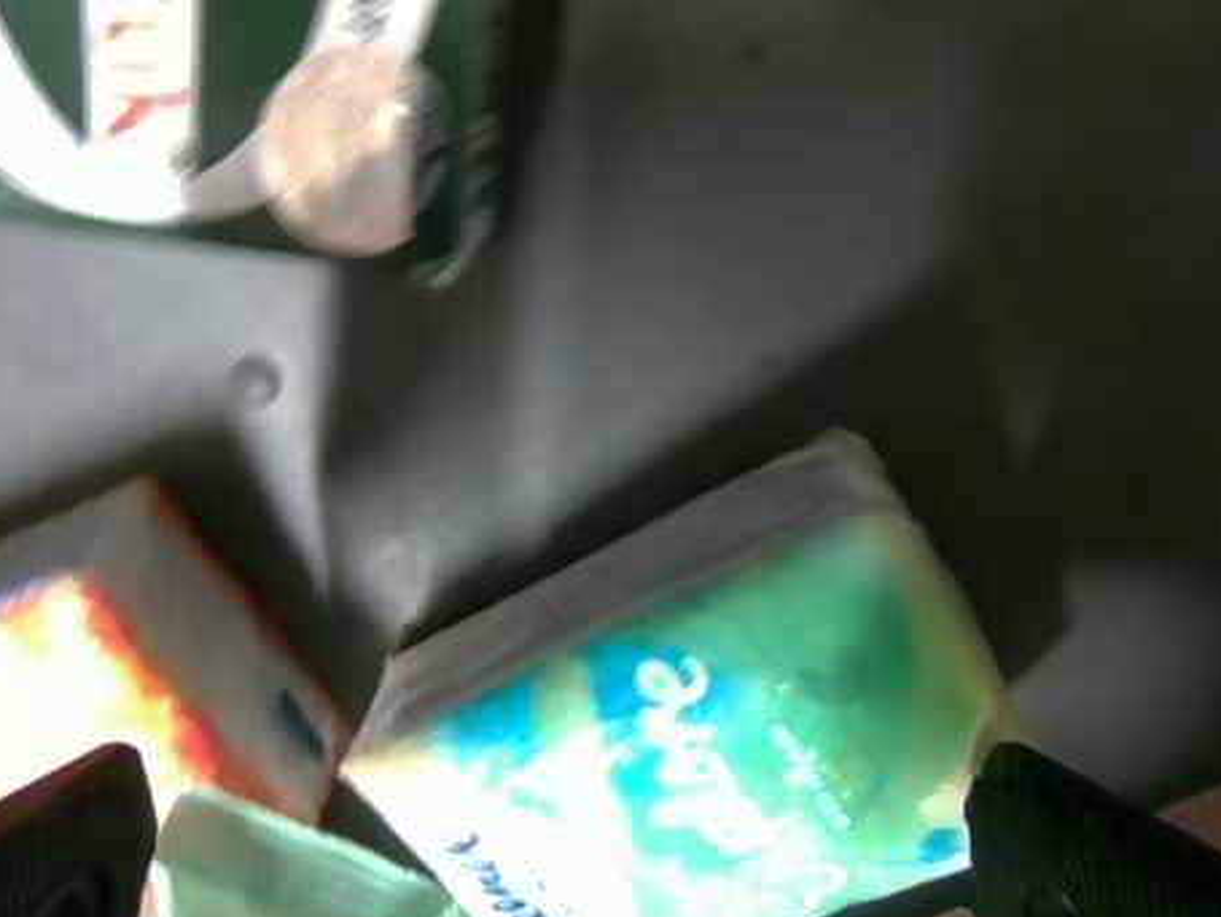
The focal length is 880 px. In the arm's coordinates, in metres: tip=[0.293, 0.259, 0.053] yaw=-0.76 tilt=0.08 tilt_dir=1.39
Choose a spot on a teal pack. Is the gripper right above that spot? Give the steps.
Teal pack: pixel (697, 781)
Going straight down, the gripper lands at: (546, 767)
Offset right in the picture ≈ 0.017 m
Offset up in the picture ≈ 0.001 m
Picture right, in the arm's axes = (cos(yaw), sin(yaw)) = (cos(-0.76), sin(-0.76)) = (0.725, -0.689)
Picture up, in the arm's axes = (-sin(yaw), cos(yaw)) = (0.689, 0.725)
Move = offset right × picture right + offset up × picture up = 0.017 × (0.725, -0.689) + 0.001 × (0.689, 0.725) = (0.013, -0.011) m
Goal = tip + move = (0.293, 0.259) + (0.013, -0.011) = (0.306, 0.248) m
Length of the move = √(0.013² + (-0.011)²) = 0.017 m
Lined up (within 0.02 m)? 0.017 < 0.02, so yes
